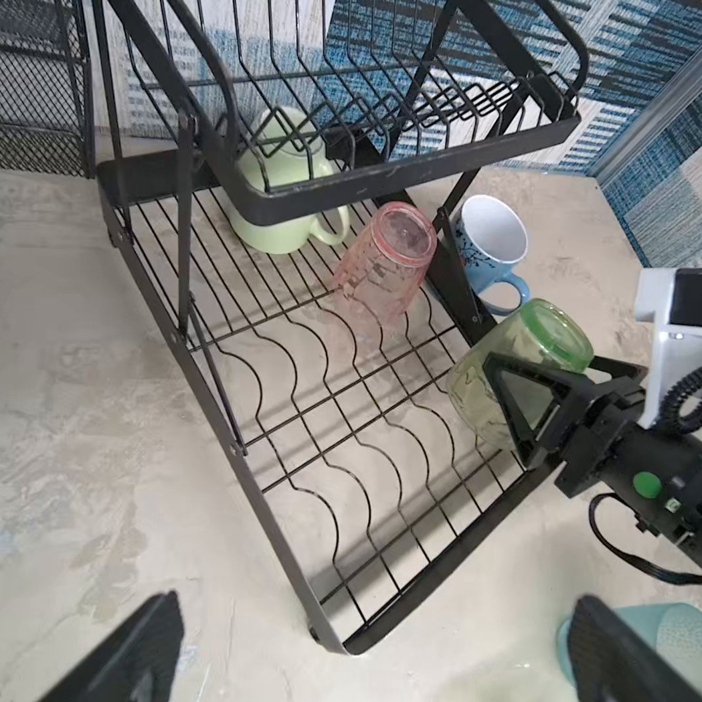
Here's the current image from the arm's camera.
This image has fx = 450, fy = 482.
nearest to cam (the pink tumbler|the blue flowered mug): The pink tumbler
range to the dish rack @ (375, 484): 16.1 inches
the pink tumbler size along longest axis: 4.6 inches
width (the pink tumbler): 2.8 inches
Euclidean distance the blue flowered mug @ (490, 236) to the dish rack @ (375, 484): 11.1 inches
